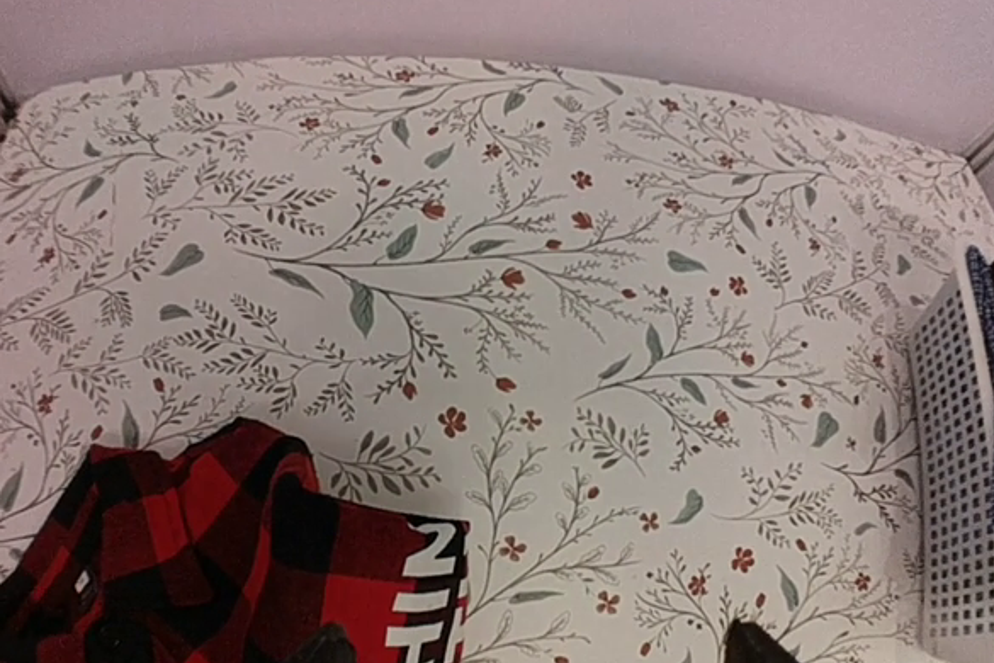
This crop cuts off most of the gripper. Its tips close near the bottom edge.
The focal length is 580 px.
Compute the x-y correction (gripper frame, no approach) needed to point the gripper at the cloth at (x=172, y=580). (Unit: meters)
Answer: left by 0.169, down by 0.097
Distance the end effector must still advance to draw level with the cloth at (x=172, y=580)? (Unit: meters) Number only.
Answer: 0.090
